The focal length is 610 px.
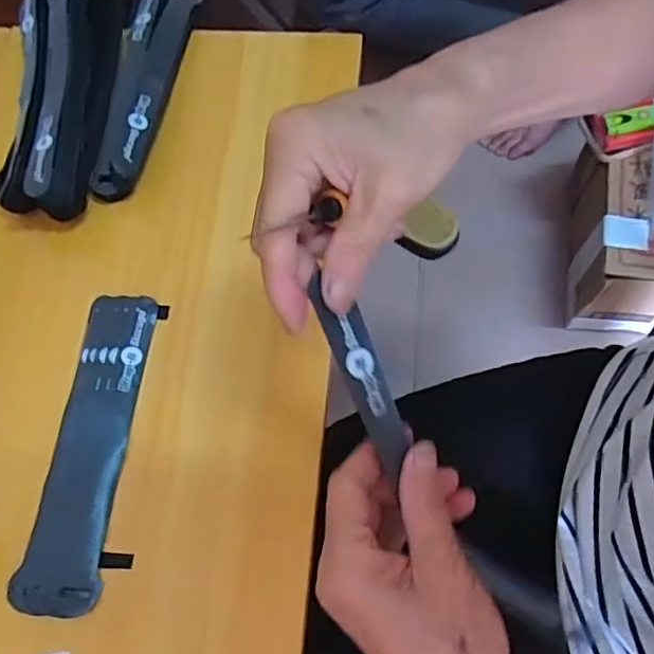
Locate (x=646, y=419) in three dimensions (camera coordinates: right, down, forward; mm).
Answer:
(204, 59, 385)

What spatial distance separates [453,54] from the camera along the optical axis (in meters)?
0.256

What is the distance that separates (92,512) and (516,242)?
0.750m

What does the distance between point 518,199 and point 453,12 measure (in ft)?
0.903

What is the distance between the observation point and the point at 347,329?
0.268 metres

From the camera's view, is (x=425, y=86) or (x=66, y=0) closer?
(x=425, y=86)

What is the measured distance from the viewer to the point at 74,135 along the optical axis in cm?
44.2

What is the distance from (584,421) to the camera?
0.441 metres

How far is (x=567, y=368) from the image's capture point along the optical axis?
1.669 ft

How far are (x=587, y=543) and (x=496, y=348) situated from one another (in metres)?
0.555

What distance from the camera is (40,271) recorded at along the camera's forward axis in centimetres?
68.3

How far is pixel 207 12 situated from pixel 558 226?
2.062 feet

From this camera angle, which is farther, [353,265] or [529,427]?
[529,427]

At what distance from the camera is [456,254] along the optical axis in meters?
0.946

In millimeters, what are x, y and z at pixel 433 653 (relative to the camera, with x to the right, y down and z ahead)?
(39, 120, 220)

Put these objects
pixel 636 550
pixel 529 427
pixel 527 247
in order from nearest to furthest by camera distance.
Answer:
1. pixel 636 550
2. pixel 529 427
3. pixel 527 247

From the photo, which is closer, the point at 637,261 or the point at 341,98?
the point at 341,98

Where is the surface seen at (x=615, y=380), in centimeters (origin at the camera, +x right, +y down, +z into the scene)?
(21.0, 3.9, 44.0)

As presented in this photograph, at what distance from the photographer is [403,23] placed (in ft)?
2.817

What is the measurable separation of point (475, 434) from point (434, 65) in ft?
1.129

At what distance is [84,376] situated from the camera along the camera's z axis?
405 millimetres

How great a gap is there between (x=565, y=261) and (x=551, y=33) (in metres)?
0.703

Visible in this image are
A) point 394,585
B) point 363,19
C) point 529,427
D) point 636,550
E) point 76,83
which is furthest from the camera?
point 363,19
